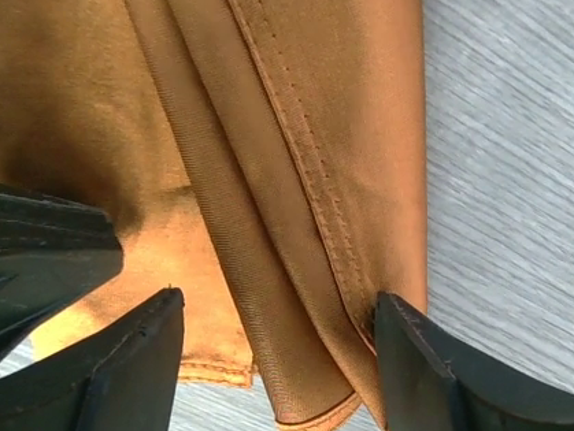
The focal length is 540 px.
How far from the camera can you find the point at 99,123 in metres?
0.142

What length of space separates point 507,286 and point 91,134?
0.429ft

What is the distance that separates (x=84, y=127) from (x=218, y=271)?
56 mm

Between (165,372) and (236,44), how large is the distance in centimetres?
7.7

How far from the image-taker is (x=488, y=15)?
13.0cm

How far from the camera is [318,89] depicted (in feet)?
0.395

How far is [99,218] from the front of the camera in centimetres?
14.6

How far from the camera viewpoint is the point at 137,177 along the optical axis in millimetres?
150

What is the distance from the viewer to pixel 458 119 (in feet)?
0.467

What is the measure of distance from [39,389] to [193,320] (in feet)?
0.311

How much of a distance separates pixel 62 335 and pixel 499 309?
14.4cm

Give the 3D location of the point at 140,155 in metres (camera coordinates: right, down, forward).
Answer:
(-0.040, -0.016, 0.147)

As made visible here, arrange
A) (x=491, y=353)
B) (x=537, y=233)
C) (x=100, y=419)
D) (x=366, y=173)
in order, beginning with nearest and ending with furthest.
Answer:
(x=100, y=419) < (x=366, y=173) < (x=537, y=233) < (x=491, y=353)

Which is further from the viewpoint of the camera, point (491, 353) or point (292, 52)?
point (491, 353)

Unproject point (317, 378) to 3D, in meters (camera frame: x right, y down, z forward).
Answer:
(0.008, 0.045, 0.147)

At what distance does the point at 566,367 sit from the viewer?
180 millimetres

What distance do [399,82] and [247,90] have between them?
0.034 m

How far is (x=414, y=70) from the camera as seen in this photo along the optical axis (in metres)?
0.124

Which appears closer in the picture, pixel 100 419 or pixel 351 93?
pixel 100 419

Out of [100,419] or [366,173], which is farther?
[366,173]

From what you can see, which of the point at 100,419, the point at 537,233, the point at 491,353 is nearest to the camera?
the point at 100,419

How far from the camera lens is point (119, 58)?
0.136 metres

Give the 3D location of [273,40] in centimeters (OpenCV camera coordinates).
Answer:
(-0.3, -3.8, 11.7)
